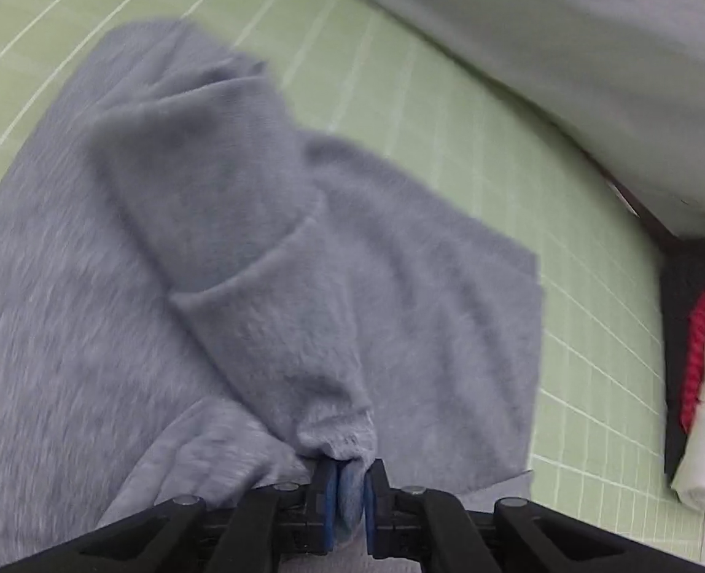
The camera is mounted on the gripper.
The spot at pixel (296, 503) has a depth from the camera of 0.100 m.
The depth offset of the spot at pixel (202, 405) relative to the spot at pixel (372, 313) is -0.073 m.
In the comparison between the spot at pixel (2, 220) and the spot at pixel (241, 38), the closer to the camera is the spot at pixel (2, 220).
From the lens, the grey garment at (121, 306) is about 0.146 m away.
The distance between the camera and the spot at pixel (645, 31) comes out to 0.251 m.
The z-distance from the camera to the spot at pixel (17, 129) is 0.167 m.
